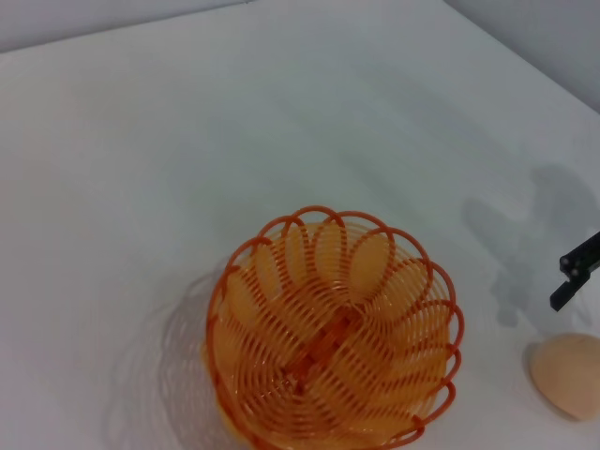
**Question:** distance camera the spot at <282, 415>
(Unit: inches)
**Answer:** About 11.5 inches.

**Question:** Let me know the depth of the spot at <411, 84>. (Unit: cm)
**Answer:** About 62.8 centimetres.

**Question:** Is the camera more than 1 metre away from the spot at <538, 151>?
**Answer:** No.

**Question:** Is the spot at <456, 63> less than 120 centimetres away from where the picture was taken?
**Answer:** Yes.

